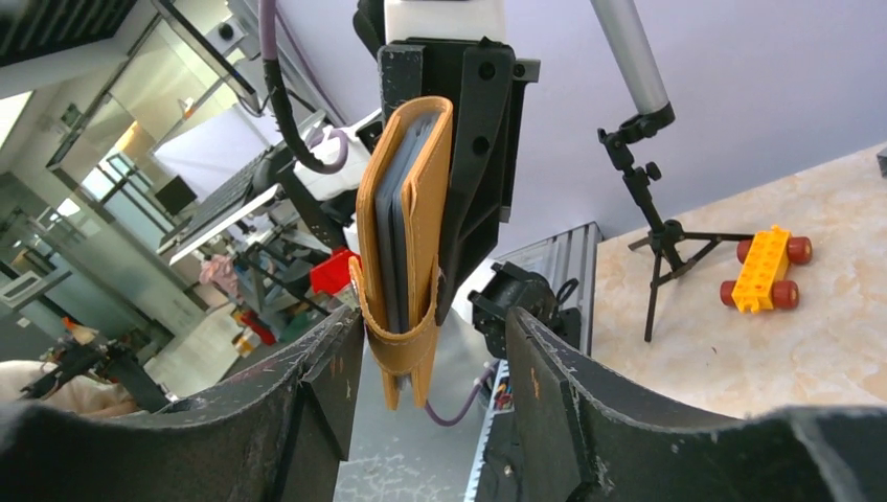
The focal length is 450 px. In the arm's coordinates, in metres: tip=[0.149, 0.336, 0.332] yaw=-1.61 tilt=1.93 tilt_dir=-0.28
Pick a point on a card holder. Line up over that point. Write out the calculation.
Card holder: at (402, 349)
Where the gripper would land: (431, 316)
Gap right in the image ≈ -0.015 m
Gap up in the image ≈ -0.003 m
Image right, in the arm's axes = (cos(yaw), sin(yaw)) = (cos(-1.61), sin(-1.61)) = (-0.039, -0.999)
Image up, in the arm's axes = (-sin(yaw), cos(yaw)) = (0.999, -0.039)
Move = gap right · image right + gap up · image up = -0.015 · (-0.039, -0.999) + (-0.003) · (0.999, -0.039) = (-0.002, 0.015) m
Goal = tip + move = (0.149, 0.336) + (-0.002, 0.015) = (0.147, 0.351) m
Distance to move = √((-0.002)² + 0.015²) = 0.015 m
Lined up to begin with (within 0.02 m)? 0.015 < 0.02, so yes
